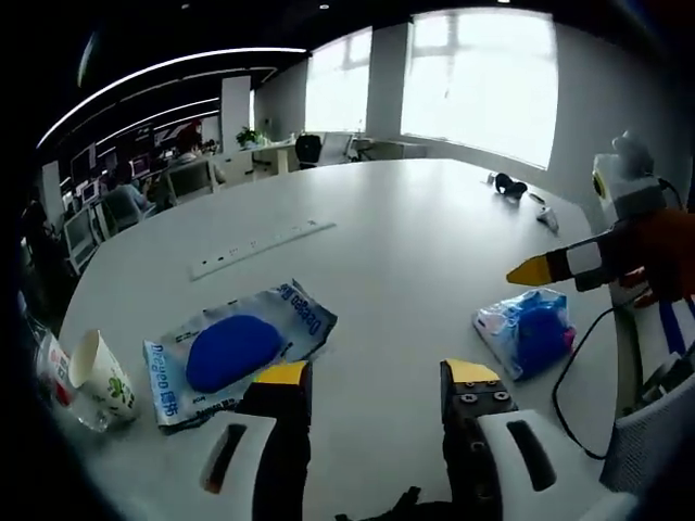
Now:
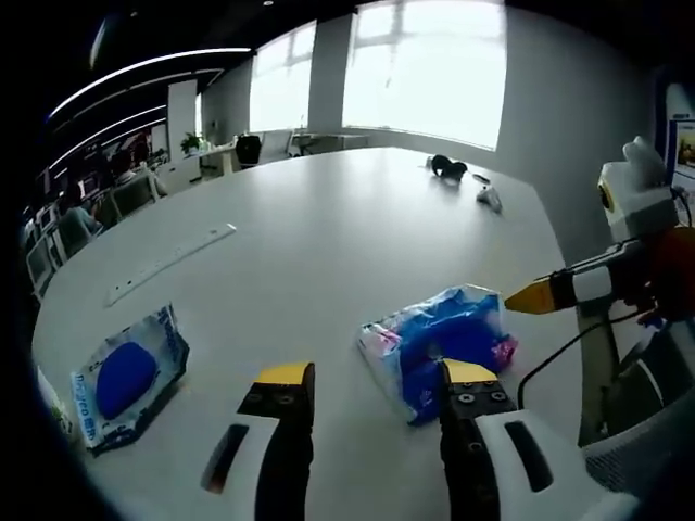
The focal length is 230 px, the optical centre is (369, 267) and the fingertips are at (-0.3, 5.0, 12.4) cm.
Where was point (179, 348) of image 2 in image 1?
[323, 321]
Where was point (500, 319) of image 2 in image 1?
[566, 315]
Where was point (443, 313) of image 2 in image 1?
[528, 307]
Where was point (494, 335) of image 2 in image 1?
[562, 326]
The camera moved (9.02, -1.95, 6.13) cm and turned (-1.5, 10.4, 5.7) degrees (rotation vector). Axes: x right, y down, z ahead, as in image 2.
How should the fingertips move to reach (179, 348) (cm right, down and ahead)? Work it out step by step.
Match in image 1: (323, 321)
Lens distortion: too large to triangulate
Depth by eye ≈ 14.1 cm
Right of the camera ≈ -16.7 cm
Down from the camera ≈ 7.2 cm
Offset = (right, down, depth) - fingertips = (-16.7, 7.2, 14.1) - (-0.3, 5.0, 12.4) = (-16.4, 2.2, 1.7) cm
Between the fingers? no
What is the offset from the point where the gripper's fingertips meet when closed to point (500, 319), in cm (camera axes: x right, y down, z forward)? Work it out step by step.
Match in image 1: (566, 315)
Lens distortion: too large to triangulate
Depth by eye ≈ 19.5 cm
Right of the camera ≈ 12.8 cm
Down from the camera ≈ 5.1 cm
Offset = (right, down, depth) - fingertips = (12.8, 5.1, 19.5) - (-0.3, 5.0, 12.4) = (13.1, 0.1, 7.1) cm
Between the fingers? no
